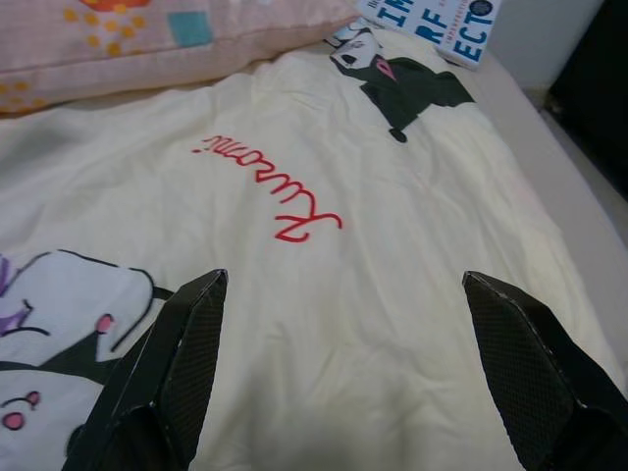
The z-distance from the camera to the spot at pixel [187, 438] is 8 cm.
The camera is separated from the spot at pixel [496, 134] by 40 cm.
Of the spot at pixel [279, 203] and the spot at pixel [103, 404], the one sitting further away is the spot at pixel [279, 203].
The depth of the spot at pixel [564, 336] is 8 cm.
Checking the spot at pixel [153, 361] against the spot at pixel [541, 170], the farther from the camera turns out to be the spot at pixel [541, 170].
